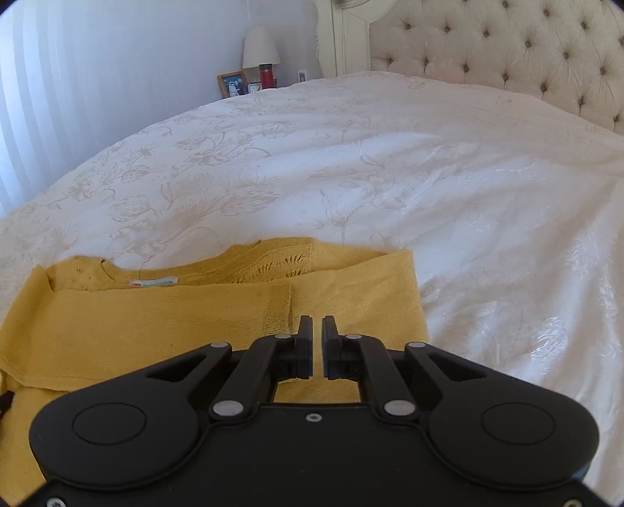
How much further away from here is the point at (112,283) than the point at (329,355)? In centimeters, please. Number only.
14.5
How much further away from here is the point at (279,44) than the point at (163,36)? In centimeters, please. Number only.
31.8
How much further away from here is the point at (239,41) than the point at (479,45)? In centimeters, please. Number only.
59.9
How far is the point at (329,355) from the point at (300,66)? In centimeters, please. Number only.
162.7
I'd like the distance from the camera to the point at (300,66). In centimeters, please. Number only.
133.4
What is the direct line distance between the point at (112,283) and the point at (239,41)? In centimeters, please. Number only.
168.4
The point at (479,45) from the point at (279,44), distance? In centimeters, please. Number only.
106.9
